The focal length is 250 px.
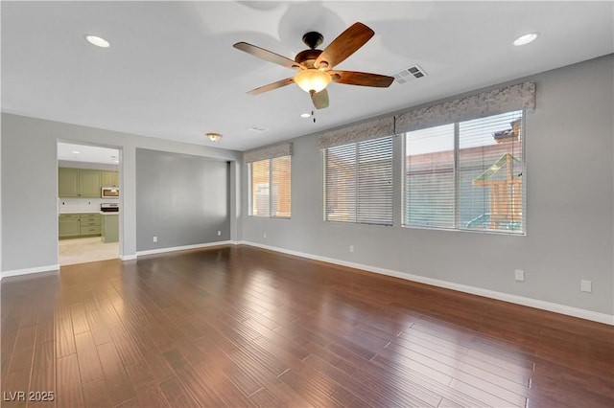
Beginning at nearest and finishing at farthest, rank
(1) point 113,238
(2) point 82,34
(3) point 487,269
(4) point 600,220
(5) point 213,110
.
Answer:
(2) point 82,34, (4) point 600,220, (3) point 487,269, (5) point 213,110, (1) point 113,238

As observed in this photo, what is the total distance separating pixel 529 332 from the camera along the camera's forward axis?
7.76ft

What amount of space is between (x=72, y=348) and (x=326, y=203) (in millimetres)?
4074

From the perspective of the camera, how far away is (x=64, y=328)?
247cm

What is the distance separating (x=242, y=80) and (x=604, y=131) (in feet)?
12.7

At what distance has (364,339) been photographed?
2268 millimetres

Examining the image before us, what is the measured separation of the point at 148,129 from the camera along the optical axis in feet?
16.6

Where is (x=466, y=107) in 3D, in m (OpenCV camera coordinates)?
(2.12, -1.28, 3.34)

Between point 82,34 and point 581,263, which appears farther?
point 581,263

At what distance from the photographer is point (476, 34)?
2.19m

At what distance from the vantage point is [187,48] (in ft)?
7.74

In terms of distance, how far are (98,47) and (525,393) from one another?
4.36m

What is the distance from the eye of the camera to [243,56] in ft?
8.15

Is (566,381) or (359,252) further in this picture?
(359,252)

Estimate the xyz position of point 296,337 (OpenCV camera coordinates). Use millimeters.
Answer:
(-92, 1222, 2299)

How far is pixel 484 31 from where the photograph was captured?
2.15m

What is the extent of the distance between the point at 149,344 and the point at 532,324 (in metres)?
3.65

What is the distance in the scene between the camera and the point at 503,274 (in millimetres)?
3115

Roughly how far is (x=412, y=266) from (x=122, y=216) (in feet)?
18.9

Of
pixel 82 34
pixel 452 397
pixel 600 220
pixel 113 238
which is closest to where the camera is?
pixel 452 397

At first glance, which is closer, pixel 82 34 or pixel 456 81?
pixel 82 34

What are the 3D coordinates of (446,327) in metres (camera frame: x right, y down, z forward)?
(1.38, 1.22, 2.48)

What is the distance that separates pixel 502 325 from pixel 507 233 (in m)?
1.17
